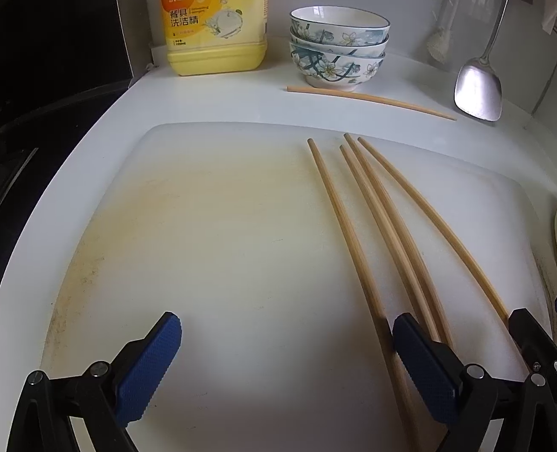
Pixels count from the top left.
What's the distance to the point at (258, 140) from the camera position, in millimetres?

198 millimetres

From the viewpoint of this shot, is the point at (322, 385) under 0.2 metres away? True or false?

true

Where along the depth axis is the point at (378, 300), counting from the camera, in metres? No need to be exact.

0.12 metres

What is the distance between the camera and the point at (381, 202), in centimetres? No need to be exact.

16 centimetres

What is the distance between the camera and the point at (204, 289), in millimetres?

127 millimetres

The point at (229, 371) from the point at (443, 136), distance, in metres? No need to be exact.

0.31 metres

